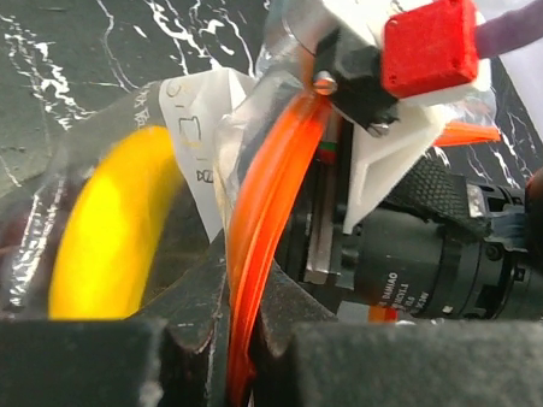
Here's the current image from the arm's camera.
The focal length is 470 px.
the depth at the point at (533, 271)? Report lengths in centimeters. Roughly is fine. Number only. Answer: 17
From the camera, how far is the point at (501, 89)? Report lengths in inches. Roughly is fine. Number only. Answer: 23
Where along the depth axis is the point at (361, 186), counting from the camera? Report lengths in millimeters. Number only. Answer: 141
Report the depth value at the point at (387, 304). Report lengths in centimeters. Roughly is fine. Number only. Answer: 18
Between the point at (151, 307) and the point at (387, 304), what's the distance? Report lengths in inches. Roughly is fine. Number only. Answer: 5
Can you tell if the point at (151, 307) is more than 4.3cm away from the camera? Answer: yes
